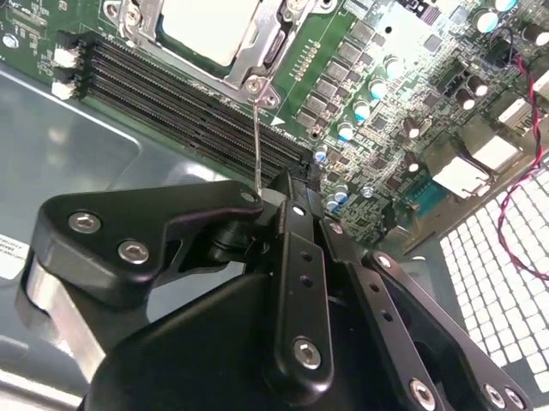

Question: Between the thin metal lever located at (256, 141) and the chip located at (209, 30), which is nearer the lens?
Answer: the chip

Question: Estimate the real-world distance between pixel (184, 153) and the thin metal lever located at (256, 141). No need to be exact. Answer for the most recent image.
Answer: around 5 centimeters

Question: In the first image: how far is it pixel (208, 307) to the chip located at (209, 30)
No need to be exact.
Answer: around 14 centimeters

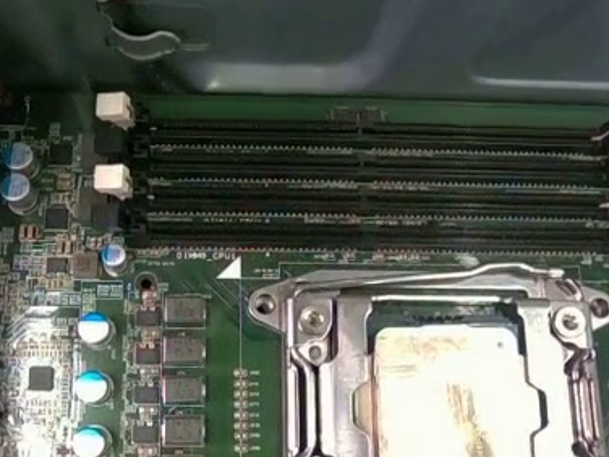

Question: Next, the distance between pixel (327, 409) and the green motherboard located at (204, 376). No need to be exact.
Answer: around 3 centimeters

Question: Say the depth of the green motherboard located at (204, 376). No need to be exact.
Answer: around 17 centimeters

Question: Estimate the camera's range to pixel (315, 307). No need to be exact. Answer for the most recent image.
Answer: around 17 centimeters

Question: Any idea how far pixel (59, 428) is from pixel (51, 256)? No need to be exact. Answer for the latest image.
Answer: around 5 centimeters

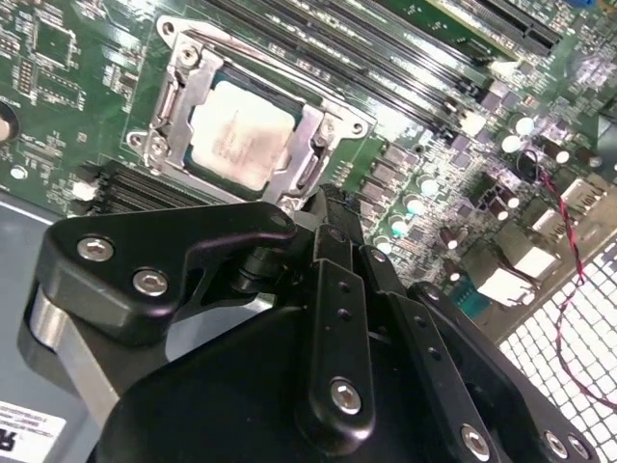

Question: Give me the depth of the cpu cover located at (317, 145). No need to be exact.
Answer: around 19 centimeters

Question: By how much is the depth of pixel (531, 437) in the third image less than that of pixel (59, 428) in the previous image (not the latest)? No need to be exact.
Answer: 8 centimeters

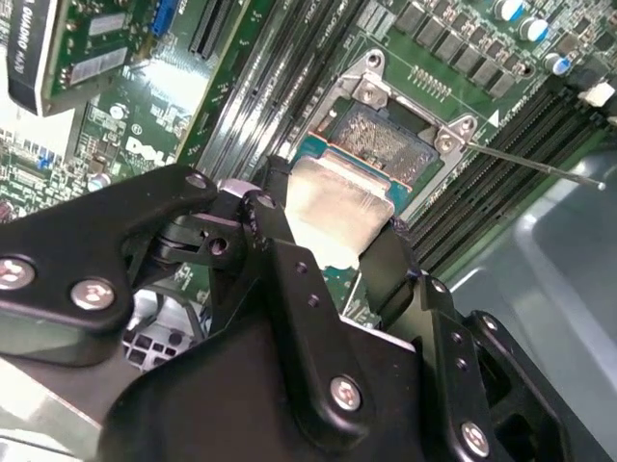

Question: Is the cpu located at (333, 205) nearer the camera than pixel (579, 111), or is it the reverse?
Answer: the cpu located at (333, 205)

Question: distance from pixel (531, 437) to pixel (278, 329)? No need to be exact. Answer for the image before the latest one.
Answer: around 6 centimeters

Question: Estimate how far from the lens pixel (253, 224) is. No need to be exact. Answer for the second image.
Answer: around 18 centimeters

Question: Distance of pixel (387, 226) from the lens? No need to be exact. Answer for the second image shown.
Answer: around 18 centimeters

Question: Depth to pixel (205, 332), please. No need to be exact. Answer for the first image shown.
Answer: around 6 centimeters

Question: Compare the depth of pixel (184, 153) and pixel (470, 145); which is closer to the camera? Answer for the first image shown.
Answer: pixel (470, 145)

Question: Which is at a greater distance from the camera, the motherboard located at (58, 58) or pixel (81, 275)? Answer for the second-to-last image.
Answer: the motherboard located at (58, 58)

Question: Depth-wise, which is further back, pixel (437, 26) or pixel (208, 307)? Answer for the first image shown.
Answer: pixel (437, 26)

